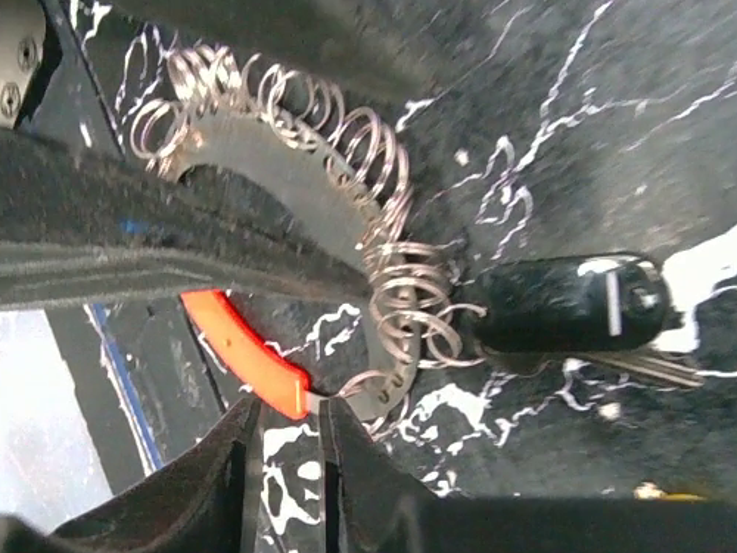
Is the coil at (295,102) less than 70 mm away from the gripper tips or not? no
